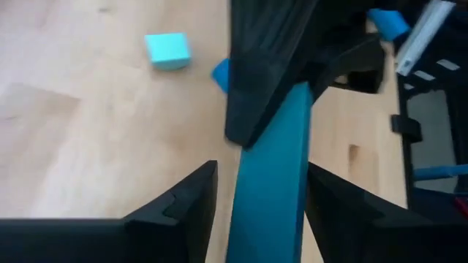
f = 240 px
direction to move the cyan cube at (x=167, y=50) to reach the long teal bar, left or right: right
In this shot, the vertical image direction of the long teal bar with respect to the cyan cube at (x=167, y=50) is down.
Pushing the cyan cube at (x=167, y=50) to the long teal bar moves it, in depth from the camera, closer
